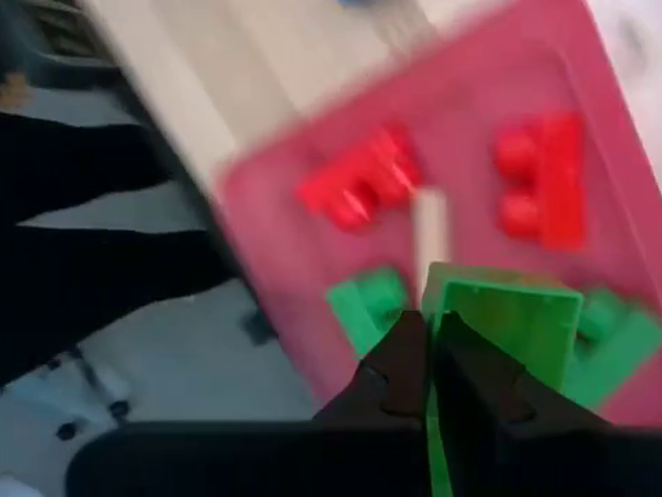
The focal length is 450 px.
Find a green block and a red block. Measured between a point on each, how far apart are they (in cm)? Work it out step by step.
Green block: at (368, 298), depth ≈ 25.9 cm
Red block: at (368, 181), depth ≈ 23.8 cm
Difference in the image plane ≈ 6.5 cm
Depth difference = 25.9 − 23.8 = 2.1 cm
Total distance = √(difference in the image plane² + depth difference²) = √(6.5² + 2.1²) = 6.8 cm
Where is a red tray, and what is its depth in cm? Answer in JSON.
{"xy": [524, 66], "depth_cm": 22.5}
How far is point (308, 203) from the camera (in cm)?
24.4
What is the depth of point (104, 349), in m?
1.730
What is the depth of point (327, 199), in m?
0.241
